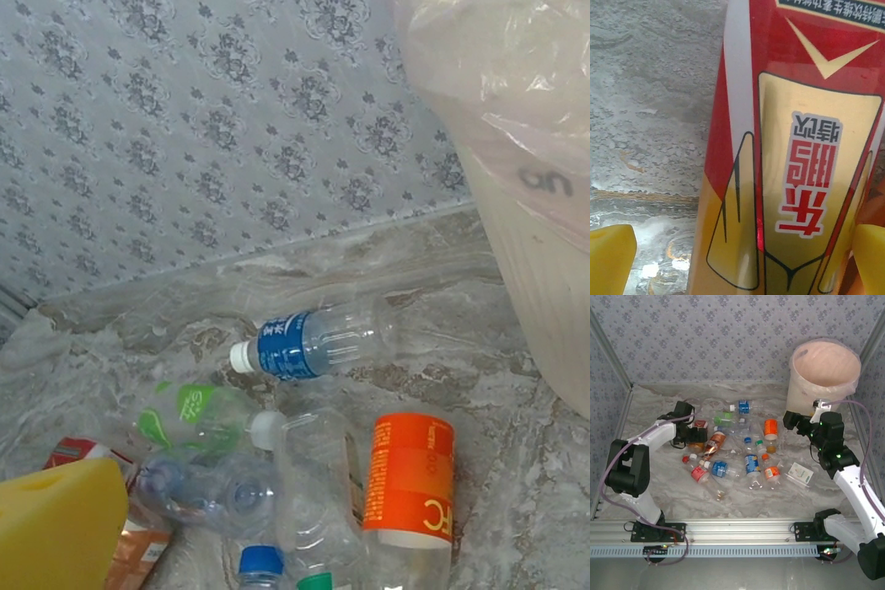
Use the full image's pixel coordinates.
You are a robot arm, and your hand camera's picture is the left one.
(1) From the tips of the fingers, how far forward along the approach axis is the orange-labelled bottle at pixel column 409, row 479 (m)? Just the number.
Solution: 0.157
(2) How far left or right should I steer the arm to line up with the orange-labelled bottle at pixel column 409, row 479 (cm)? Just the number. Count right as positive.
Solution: 3.4
